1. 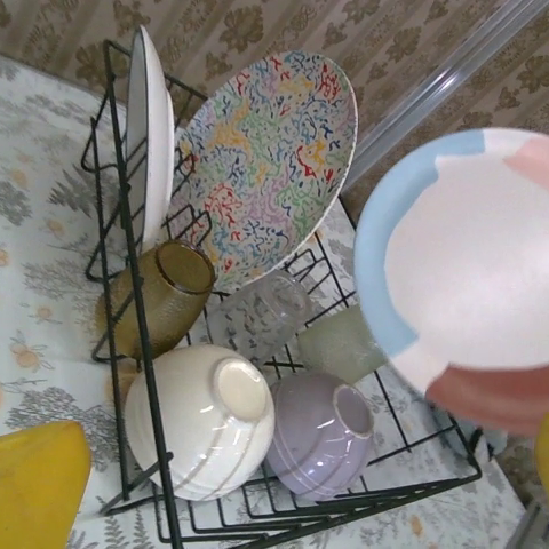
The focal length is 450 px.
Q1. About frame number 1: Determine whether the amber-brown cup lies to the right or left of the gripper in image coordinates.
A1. left

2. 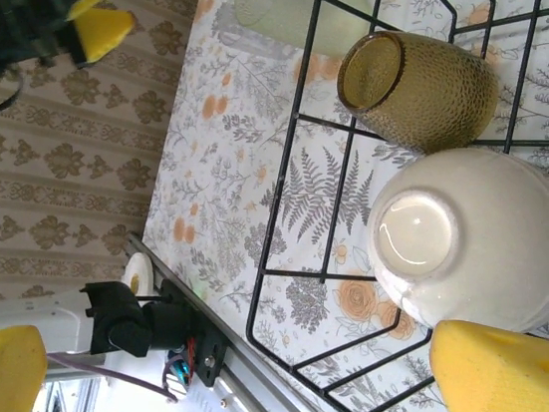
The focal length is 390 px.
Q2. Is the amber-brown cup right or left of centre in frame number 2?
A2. right

